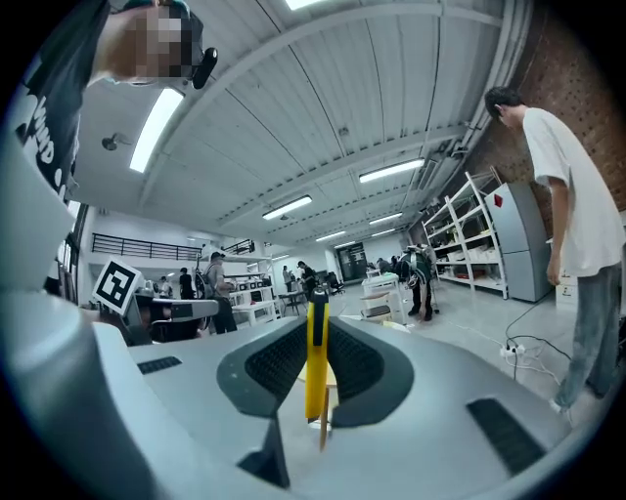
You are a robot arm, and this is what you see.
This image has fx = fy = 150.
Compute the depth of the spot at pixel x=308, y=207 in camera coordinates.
406.1 centimetres.
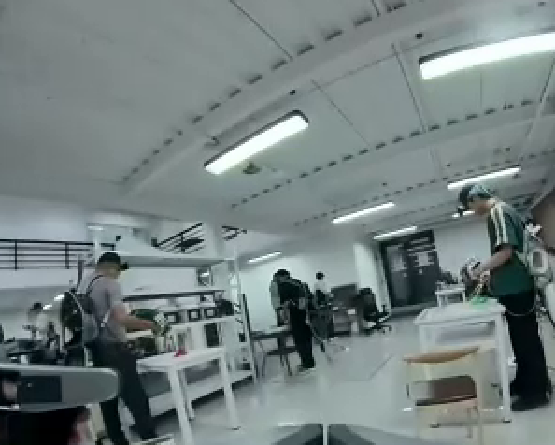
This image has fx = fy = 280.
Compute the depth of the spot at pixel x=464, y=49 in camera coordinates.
165.6 centimetres.
